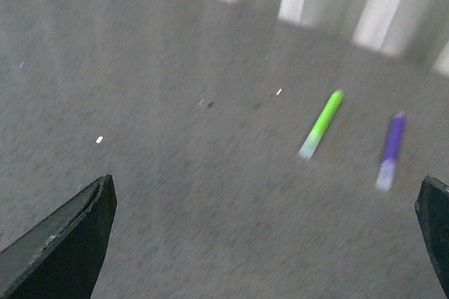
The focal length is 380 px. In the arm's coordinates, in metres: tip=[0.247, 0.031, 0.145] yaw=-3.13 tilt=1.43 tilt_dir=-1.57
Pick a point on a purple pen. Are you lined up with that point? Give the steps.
Purple pen: pixel (390, 150)
Where the gripper would land if it went straight down: below the picture
Error right in the picture ~ 0.223 m
Error up in the picture ~ 0.277 m
Picture right, in the arm's axes = (cos(yaw), sin(yaw)) = (cos(-3.13), sin(-3.13)) = (-1.000, -0.012)
Picture up, in the arm's axes = (-sin(yaw), cos(yaw)) = (0.012, -1.000)
Move = error right * picture right + error up * picture up = 0.223 * (-1.000, -0.012) + 0.277 * (0.012, -1.000) = (-0.220, -0.280) m
Goal = tip + move = (0.247, 0.031) + (-0.220, -0.280) = (0.027, -0.249) m
Distance to move = sqrt((-0.220)**2 + (-0.280)**2) = 0.356 m
Lined up (within 0.02 m)? 0.356 >= 0.02, so no
